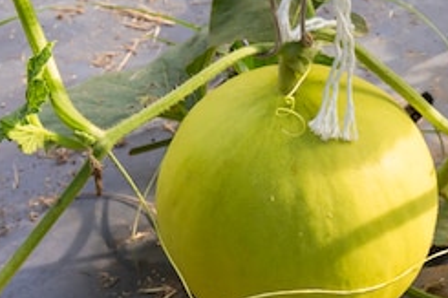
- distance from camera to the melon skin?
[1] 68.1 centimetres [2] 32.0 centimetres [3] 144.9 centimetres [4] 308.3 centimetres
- 1
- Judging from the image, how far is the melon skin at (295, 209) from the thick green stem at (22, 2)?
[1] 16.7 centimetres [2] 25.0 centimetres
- 1
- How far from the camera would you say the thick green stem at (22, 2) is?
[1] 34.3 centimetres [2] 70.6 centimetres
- 2
